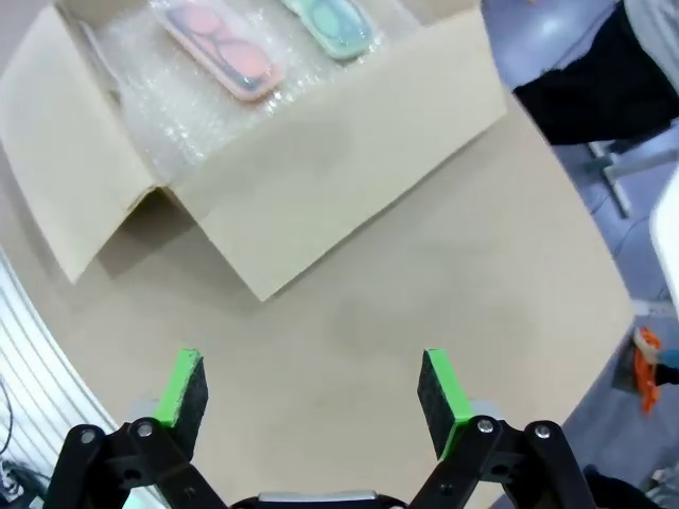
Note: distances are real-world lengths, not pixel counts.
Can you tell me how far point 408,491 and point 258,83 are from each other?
18.33 inches

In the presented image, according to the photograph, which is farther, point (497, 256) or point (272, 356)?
point (497, 256)

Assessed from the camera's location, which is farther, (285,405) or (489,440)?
(285,405)

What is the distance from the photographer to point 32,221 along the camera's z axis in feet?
0.999

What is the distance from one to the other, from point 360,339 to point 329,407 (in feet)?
0.245

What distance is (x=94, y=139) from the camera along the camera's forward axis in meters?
0.240

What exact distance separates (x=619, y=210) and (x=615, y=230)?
0.395 feet

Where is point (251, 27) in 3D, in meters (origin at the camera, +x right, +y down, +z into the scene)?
(-0.096, -0.254, 0.353)

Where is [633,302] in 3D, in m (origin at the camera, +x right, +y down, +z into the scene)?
(0.744, 0.103, 0.767)

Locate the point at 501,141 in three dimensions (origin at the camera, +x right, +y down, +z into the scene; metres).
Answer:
(0.195, -0.146, 0.421)

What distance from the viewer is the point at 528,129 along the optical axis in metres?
0.434

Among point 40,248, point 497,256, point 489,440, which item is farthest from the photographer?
point 497,256

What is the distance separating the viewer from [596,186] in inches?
63.07

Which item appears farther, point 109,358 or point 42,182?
point 109,358

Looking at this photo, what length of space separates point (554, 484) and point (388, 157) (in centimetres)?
30.1

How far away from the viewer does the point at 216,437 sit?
1.096ft

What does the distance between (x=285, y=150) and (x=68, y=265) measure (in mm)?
209

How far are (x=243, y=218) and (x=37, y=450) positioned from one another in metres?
0.526

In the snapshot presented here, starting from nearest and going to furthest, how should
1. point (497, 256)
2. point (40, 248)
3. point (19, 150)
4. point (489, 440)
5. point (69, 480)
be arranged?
1. point (69, 480)
2. point (489, 440)
3. point (19, 150)
4. point (40, 248)
5. point (497, 256)

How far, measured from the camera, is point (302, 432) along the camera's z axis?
352mm

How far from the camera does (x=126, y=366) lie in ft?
1.051

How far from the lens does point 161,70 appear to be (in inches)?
13.04

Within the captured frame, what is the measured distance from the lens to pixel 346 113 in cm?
29.3
